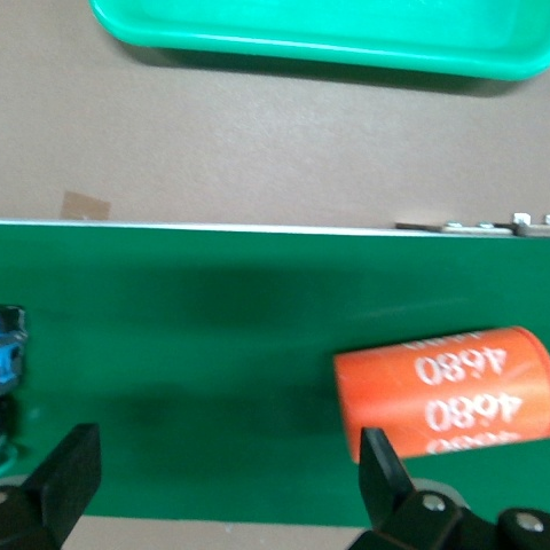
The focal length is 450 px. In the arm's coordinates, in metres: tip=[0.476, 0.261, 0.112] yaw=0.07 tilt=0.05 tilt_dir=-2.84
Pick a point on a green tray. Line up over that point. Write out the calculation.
Green tray: at (490, 39)
Spot straight below the gripper: (244, 388)
Error right in the image ~ 0.136 m
Error up in the image ~ 0.179 m
Image right, in the arm's axes = (cos(yaw), sin(yaw)) = (cos(0.07), sin(0.07)) = (0.998, 0.070)
Image up, in the arm's axes = (-sin(yaw), cos(yaw)) = (-0.070, 0.998)
Move = error right * image right + error up * image up = 0.136 * (0.998, 0.070) + 0.179 * (-0.070, 0.998) = (0.123, 0.188) m
Target = tip + move = (0.476, 0.261) + (0.123, 0.188) = (0.599, 0.449) m
Length of the move = sqrt(0.123**2 + 0.188**2) = 0.225 m
Lined up already (within 0.02 m)? 0.225 >= 0.02, so no
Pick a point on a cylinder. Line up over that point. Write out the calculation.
Cylinder: at (472, 390)
Spot straight below the gripper: (244, 388)
Error right in the image ~ 0.095 m
Error up in the image ~ 0.010 m
Image right, in the arm's axes = (cos(yaw), sin(yaw)) = (cos(0.07), sin(0.07)) = (0.998, 0.070)
Image up, in the arm's axes = (-sin(yaw), cos(yaw)) = (-0.070, 0.998)
Move = error right * image right + error up * image up = 0.095 * (0.998, 0.070) + 0.010 * (-0.070, 0.998) = (0.094, 0.017) m
Target = tip + move = (0.476, 0.261) + (0.094, 0.017) = (0.570, 0.278) m
Length of the move = sqrt(0.094**2 + 0.017**2) = 0.096 m
Lined up already (within 0.02 m)? 0.096 >= 0.02, so no
